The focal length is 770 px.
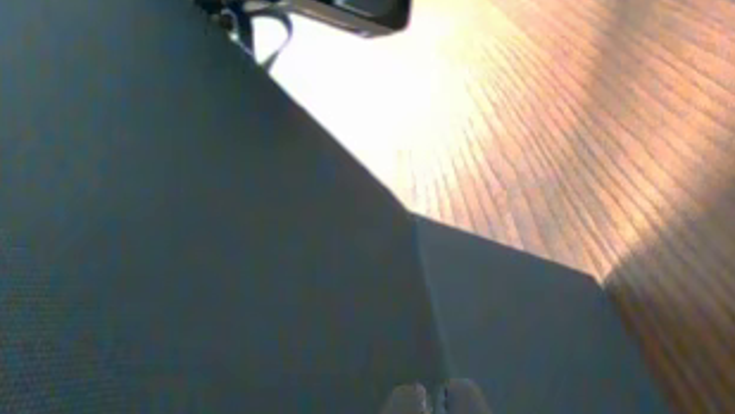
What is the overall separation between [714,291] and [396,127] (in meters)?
0.445

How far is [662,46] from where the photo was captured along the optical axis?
0.299m

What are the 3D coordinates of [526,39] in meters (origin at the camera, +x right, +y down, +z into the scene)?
(0.093, -0.098, 0.439)

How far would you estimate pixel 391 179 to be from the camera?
2.044ft

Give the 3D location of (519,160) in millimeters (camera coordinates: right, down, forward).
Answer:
(80, -24, 399)

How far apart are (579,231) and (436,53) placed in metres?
0.325

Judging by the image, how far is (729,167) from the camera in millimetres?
241

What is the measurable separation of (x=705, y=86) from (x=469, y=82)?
258 millimetres

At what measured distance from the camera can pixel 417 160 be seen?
0.574 m

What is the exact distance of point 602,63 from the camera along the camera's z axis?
344 mm

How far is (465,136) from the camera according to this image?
0.486m

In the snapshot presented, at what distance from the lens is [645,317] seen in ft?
0.853

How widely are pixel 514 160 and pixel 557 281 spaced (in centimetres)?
13.7

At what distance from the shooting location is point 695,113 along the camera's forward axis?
26.6 cm

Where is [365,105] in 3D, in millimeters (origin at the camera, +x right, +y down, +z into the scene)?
(-1, -107, 814)

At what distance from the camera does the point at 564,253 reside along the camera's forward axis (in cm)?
32.3
